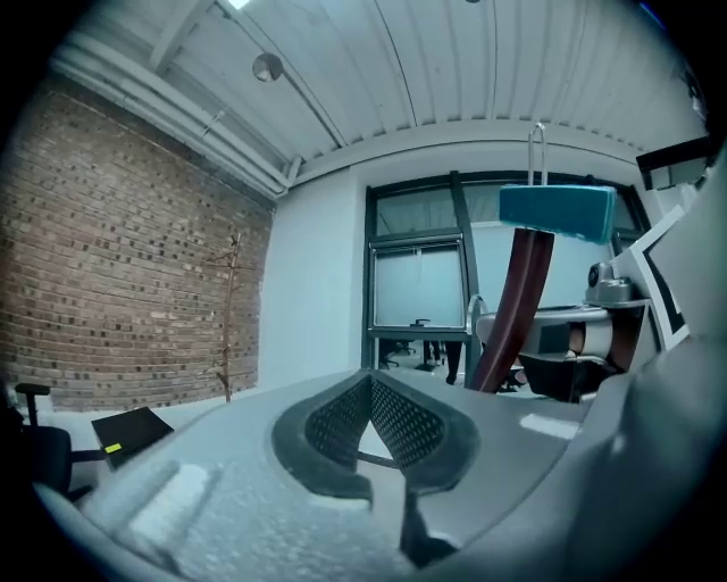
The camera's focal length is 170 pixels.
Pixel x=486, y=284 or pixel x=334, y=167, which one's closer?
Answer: Pixel x=486, y=284.
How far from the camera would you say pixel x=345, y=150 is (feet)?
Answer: 4.7 feet.
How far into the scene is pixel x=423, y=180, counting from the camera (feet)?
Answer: 5.0 feet.
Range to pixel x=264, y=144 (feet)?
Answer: 4.3 feet.
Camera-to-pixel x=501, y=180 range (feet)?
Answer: 4.1 feet.
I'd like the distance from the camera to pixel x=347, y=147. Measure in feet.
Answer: 4.7 feet.
